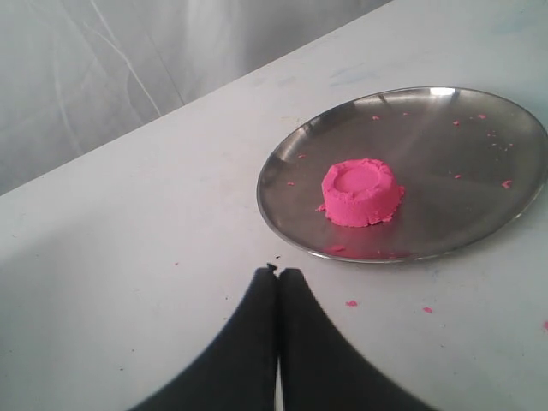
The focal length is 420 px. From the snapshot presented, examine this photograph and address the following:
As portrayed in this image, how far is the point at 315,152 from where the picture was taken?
46.6 centimetres

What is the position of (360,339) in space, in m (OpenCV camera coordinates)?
(0.056, 0.099, 0.274)

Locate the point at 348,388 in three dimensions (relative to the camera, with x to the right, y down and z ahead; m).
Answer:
(0.011, 0.031, 0.064)

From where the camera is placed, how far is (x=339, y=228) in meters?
0.360

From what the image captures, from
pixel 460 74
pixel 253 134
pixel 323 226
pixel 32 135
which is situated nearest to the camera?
pixel 323 226

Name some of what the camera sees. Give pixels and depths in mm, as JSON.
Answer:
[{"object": "plate", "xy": [445, 219], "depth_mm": 331}, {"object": "dough", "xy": [360, 191], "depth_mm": 349}]

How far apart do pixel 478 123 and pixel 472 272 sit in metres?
0.188

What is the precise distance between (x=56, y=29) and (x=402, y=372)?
72.1 cm

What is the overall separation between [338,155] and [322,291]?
0.177 metres

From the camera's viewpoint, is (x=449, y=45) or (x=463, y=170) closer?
(x=463, y=170)

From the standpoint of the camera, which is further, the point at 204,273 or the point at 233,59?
the point at 233,59

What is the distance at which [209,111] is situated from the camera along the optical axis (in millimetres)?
702

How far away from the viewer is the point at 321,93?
60.4 cm

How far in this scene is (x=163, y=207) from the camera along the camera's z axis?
49.1 centimetres

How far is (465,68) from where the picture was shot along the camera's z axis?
51.2 cm

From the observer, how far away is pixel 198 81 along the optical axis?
837 millimetres

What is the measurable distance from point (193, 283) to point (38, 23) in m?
0.559

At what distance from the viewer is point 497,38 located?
0.545 m
